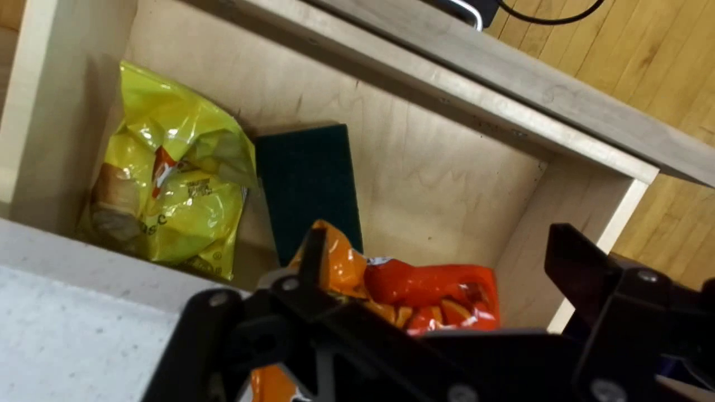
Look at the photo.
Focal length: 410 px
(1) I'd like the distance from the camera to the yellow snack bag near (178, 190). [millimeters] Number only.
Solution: 291
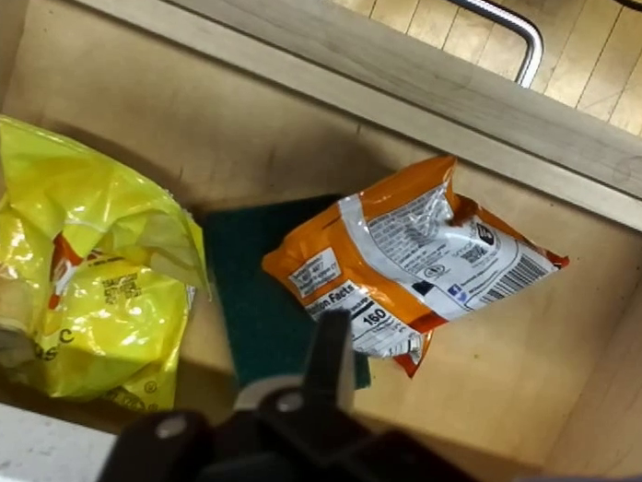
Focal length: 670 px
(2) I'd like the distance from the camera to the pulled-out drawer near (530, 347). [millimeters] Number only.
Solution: 374
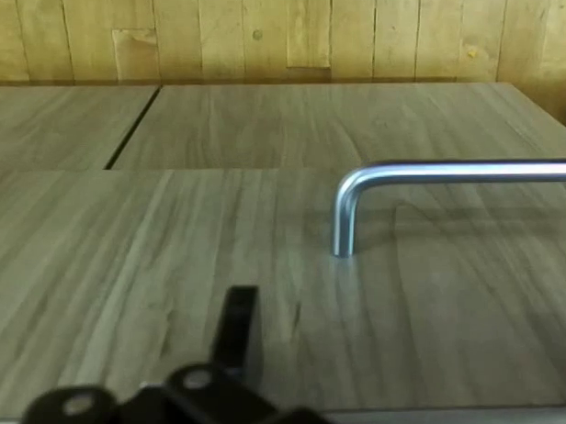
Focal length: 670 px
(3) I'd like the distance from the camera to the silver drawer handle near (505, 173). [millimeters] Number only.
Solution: 183
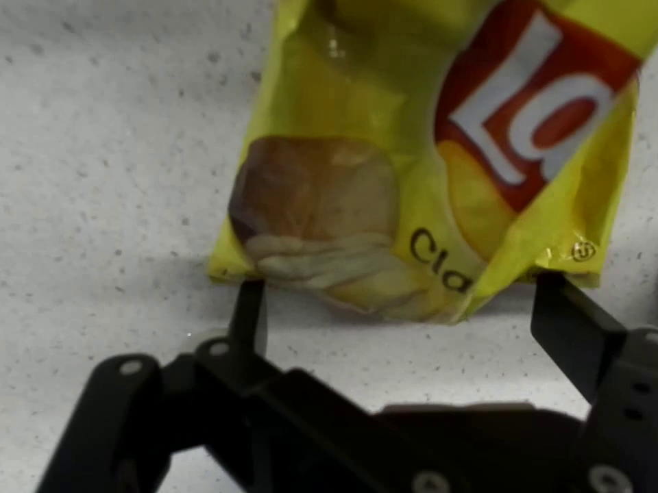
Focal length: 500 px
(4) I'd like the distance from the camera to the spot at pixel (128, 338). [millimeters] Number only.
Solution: 184
